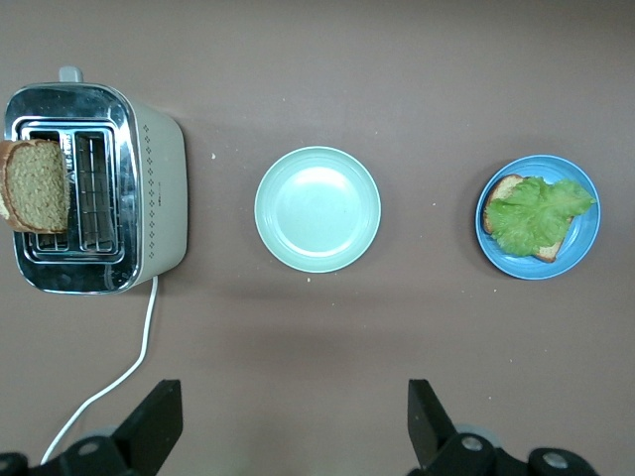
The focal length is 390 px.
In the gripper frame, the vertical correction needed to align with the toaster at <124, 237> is 4 centimeters up.
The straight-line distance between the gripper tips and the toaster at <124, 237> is 37 centimeters.
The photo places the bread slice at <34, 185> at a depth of 43 centimeters.
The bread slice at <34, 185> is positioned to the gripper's left.
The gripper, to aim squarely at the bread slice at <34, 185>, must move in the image up.
